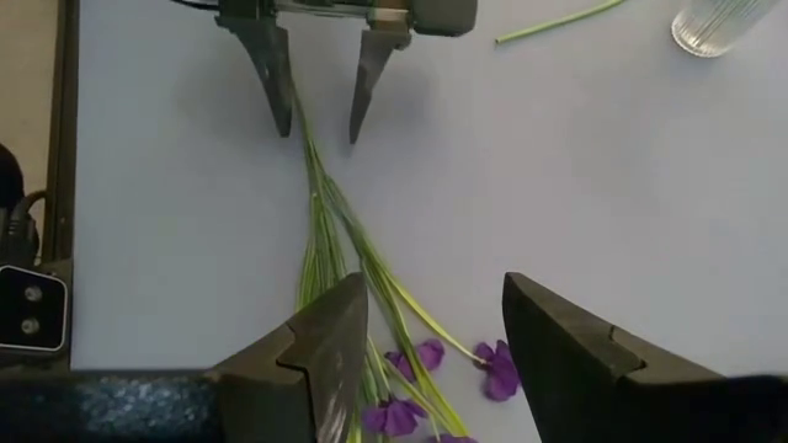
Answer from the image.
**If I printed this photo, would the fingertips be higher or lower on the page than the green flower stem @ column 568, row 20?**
The fingertips are lower in the photo.

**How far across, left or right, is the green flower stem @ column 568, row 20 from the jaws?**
Approximately 138 millimeters to the right.

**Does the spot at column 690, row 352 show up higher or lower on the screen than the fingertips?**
The spot at column 690, row 352 is lower in the photo.

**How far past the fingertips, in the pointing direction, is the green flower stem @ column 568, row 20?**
About 294 millimeters, forward only.

